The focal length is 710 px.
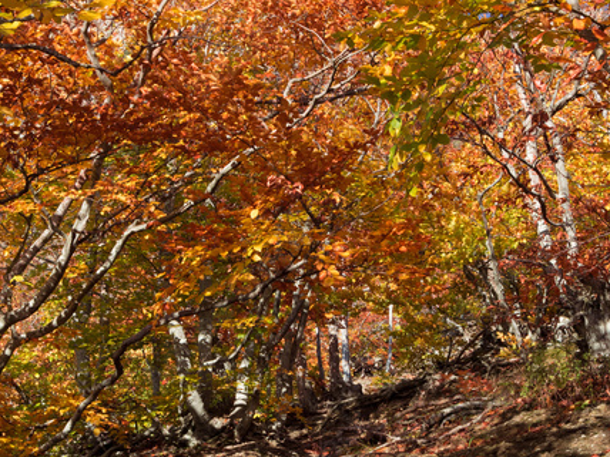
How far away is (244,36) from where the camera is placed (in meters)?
13.1

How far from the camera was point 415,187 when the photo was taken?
7.89 metres

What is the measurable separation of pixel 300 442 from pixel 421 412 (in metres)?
2.08

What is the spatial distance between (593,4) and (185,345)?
9.55m

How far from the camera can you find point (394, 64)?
853 centimetres

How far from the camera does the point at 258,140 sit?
890cm

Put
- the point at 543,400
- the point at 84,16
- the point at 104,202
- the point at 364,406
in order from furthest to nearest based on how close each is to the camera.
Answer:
the point at 364,406 > the point at 104,202 > the point at 543,400 > the point at 84,16

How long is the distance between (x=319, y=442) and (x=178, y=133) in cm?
562

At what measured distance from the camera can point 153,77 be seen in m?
8.49

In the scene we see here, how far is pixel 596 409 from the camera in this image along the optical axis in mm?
7777

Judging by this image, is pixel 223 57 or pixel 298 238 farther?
pixel 223 57

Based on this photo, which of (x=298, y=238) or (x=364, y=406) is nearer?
(x=298, y=238)

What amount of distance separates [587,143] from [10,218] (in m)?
9.16

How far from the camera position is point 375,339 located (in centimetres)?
2550

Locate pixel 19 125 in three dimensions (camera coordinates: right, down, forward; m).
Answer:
(-2.76, -0.97, 7.27)

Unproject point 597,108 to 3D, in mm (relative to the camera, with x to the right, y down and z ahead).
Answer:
(3550, -1431, 8489)

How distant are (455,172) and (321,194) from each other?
4429mm

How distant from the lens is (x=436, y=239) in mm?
10959

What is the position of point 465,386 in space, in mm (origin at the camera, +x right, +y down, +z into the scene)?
(2820, 2780, 11977)

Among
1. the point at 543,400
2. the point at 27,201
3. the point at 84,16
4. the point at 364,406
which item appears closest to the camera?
the point at 84,16

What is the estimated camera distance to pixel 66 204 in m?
8.46

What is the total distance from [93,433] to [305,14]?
8.30m

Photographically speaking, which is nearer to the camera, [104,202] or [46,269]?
[104,202]
